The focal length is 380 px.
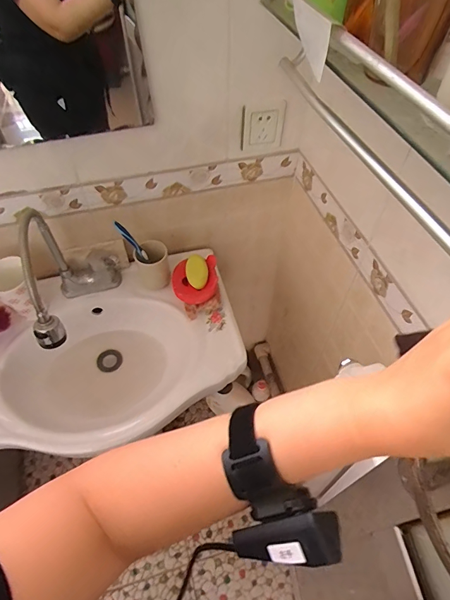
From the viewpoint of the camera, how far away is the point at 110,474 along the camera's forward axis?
283 millimetres

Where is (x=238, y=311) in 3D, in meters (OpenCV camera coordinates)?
(0.045, 0.037, 1.252)

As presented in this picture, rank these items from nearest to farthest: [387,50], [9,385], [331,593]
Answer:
[387,50] < [9,385] < [331,593]

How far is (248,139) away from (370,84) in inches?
16.42

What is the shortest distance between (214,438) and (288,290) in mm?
839

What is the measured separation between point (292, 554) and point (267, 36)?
710mm

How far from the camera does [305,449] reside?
0.785 feet

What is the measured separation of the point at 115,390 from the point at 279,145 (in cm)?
63.6

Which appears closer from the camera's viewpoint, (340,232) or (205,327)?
(340,232)

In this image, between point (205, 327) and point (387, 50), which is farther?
point (205, 327)

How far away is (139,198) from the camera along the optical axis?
0.794 meters

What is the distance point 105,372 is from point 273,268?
55.4 centimetres

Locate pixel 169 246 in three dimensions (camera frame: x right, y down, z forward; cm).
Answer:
(-13.5, -12.9, 91.2)

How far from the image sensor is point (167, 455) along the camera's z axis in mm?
276

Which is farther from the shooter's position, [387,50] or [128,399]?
[128,399]

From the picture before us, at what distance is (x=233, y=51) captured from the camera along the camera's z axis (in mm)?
619

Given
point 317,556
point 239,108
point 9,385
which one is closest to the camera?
point 317,556

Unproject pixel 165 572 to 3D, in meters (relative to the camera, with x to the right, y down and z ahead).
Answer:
(-0.184, 0.839, 1.165)

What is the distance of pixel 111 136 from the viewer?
0.660 metres

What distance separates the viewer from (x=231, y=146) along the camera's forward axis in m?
0.746

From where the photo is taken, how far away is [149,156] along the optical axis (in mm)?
716

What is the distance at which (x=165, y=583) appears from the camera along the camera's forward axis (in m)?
1.152

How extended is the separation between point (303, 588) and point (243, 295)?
88.4 cm
